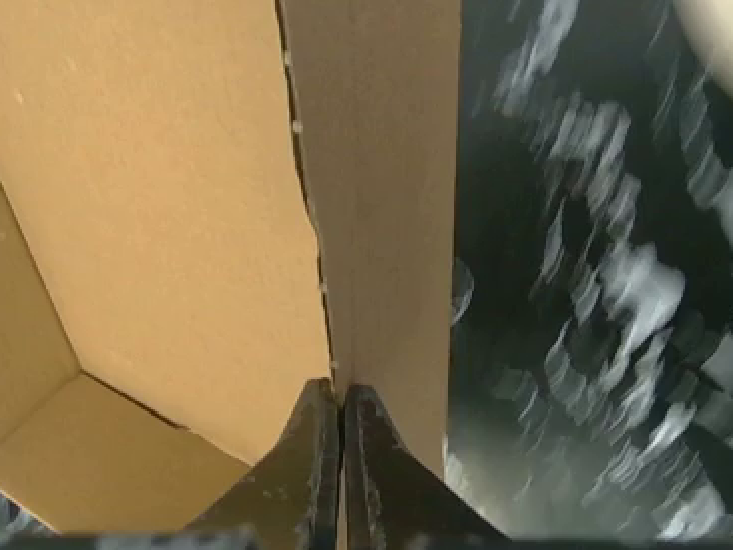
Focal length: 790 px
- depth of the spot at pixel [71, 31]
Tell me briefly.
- 20.3cm, roughly.
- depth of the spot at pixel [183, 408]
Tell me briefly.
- 28.8cm, roughly.
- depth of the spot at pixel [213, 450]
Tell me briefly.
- 28.4cm, roughly.
